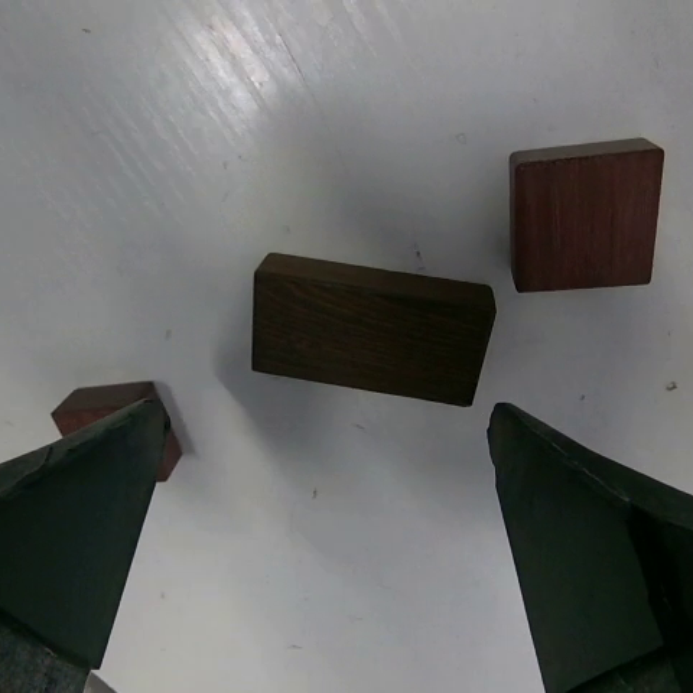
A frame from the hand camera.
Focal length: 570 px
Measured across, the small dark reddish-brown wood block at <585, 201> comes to 3.0 cm.
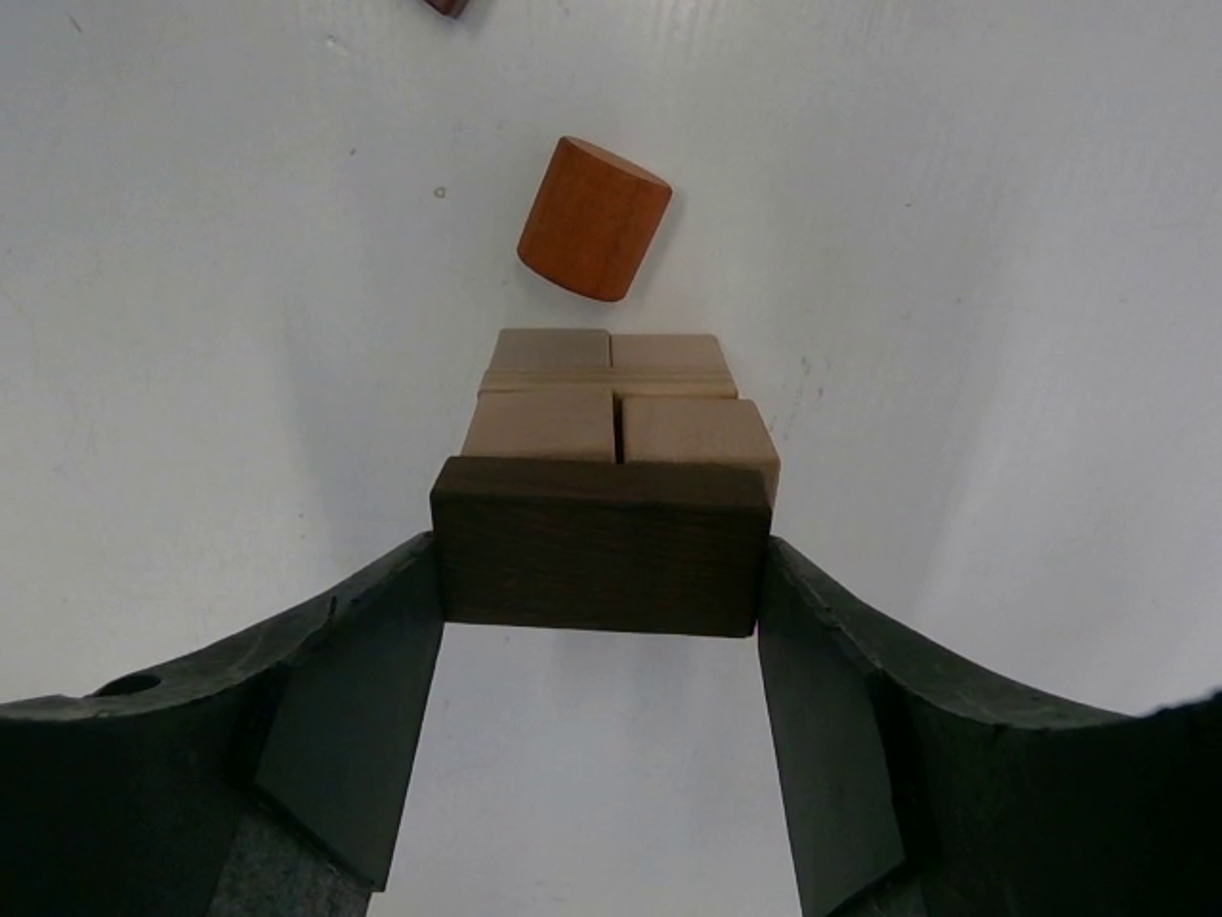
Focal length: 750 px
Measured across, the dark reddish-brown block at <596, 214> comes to 2.8 cm.
